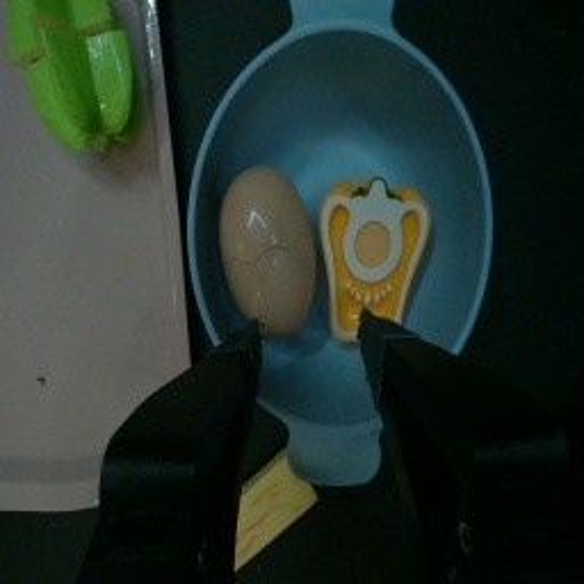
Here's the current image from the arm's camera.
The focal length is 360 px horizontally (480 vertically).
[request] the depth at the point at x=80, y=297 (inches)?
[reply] 7.8
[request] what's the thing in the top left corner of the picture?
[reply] a shiny green toy vegetable
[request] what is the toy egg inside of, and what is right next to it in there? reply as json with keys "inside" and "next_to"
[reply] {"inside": "blue bowl", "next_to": "yellow pepper half"}
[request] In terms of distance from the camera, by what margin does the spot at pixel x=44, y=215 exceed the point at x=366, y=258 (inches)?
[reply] 1.3
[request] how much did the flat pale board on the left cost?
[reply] can't tell from the photo
